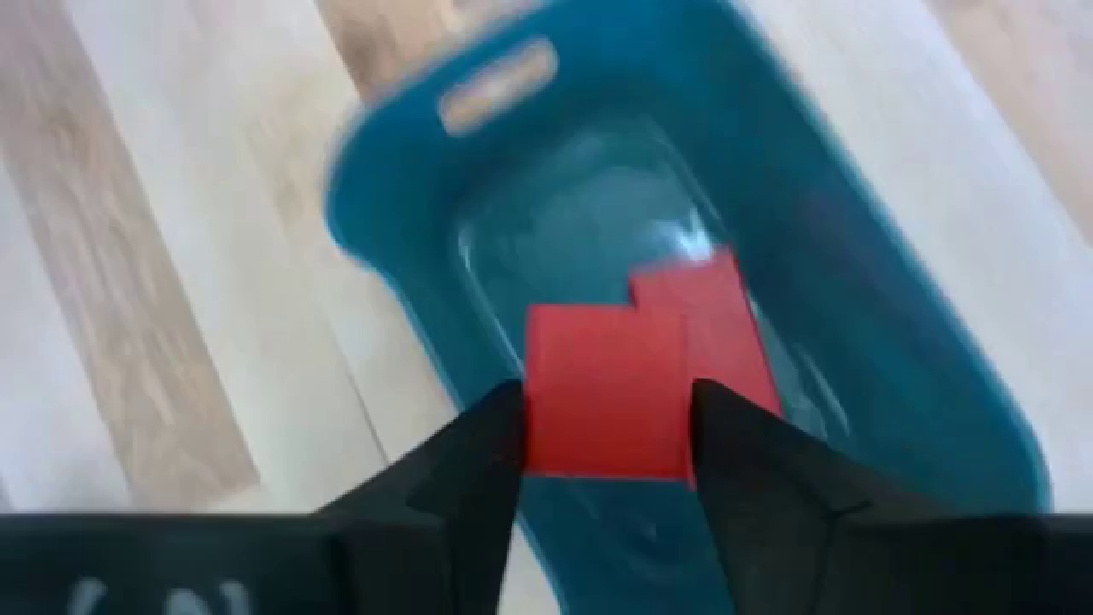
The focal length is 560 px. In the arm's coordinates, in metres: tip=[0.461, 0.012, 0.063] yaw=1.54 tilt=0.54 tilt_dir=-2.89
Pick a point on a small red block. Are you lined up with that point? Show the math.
Small red block: at (608, 410)
Where the gripper would land: (606, 405)
Offset right in the image ≈ 0.001 m
Offset up in the image ≈ -0.001 m
Image right, in the arm's axes = (cos(yaw), sin(yaw)) = (cos(1.54), sin(1.54)) = (0.031, 1.000)
Image up, in the arm's axes = (-sin(yaw), cos(yaw)) = (-1.000, 0.031)
Move = offset right × image right + offset up × image up = 0.001 × (0.031, 1.000) + (-0.001) × (-1.000, 0.031) = (0.001, 0.001) m
Goal = tip + move = (0.461, 0.012) + (0.001, 0.001) = (0.462, 0.013) m
Length of the move = √(0.001² + 0.001²) = 0.001 m
Lined up (within 0.02 m)? 0.001 < 0.02, so yes
